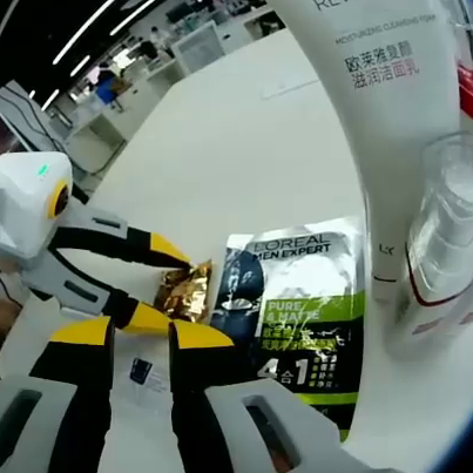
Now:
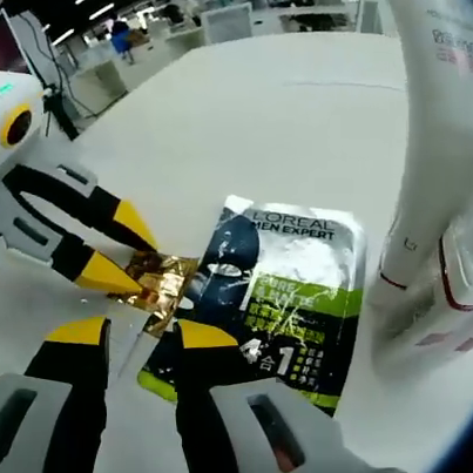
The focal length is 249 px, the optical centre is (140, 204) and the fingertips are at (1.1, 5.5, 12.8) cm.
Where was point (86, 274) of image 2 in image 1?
[133, 322]
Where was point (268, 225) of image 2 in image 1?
[268, 254]
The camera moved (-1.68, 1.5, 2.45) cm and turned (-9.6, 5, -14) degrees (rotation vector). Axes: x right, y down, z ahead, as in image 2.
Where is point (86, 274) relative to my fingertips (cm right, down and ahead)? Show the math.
Same point in image 1: (133, 322)
Lens distortion: too large to triangulate
Depth: about 15.3 cm
Right of the camera: about -3.5 cm
Down from the camera: about 4.5 cm
Offset = (right, down, depth) - fingertips = (-3.5, 4.5, 15.3) - (1.1, 5.5, 12.8) = (-4.6, -1.0, 2.5) cm
Would closing now pinch that exact spot? no
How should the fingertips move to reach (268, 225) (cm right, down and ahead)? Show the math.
Same point in image 1: (268, 254)
Lens distortion: large, but it has little effect on this depth
Without the rotation = (268, 254) rotated by (9.6, -5, 14) degrees = (229, 236)
Disparity in x = 229 - 268 = -39 px
Pixels from centre = 229 - 140 = 89 px
Depth = (focal length * move right - pixels from centre * move ahead) / disparity = (249 * (-1.68) - 89 * 2.45) / (-39) = (-418.32 - 218.05) / (-39) = -636.37 / (-39) = 16.3 cm
Right of the camera: about 9.2 cm
Down from the camera: about 1.5 cm
Offset = (right, down, depth) - fingertips = (9.2, 1.5, 16.3) - (1.1, 5.5, 12.8) = (8.1, -4.0, 3.5) cm
Would closing now pinch that exact spot? no
